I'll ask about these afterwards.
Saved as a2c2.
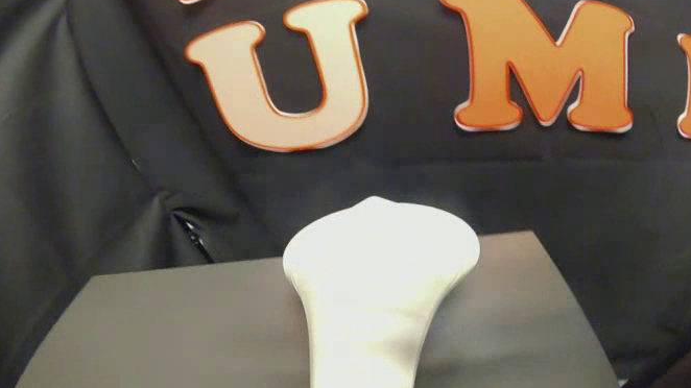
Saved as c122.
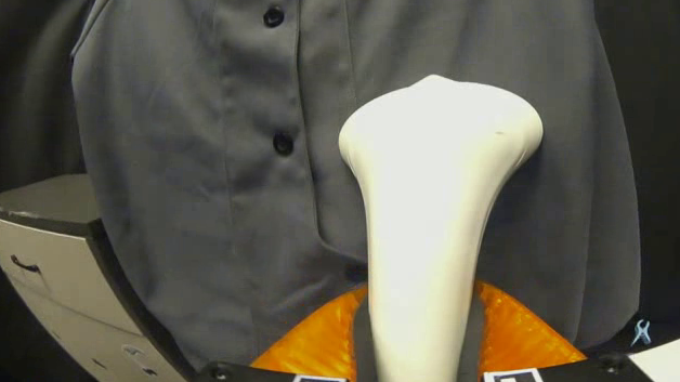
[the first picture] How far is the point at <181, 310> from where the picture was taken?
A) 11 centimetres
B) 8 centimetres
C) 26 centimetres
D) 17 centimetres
C)
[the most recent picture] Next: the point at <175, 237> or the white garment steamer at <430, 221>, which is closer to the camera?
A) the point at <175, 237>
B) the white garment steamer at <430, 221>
B)
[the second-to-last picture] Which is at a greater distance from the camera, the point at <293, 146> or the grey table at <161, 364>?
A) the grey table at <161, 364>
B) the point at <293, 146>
B)
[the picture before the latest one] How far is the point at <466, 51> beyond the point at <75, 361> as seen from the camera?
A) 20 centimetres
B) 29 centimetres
B)
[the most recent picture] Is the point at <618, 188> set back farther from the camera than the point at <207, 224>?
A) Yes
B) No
B)
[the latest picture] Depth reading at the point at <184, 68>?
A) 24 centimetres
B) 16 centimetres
A)
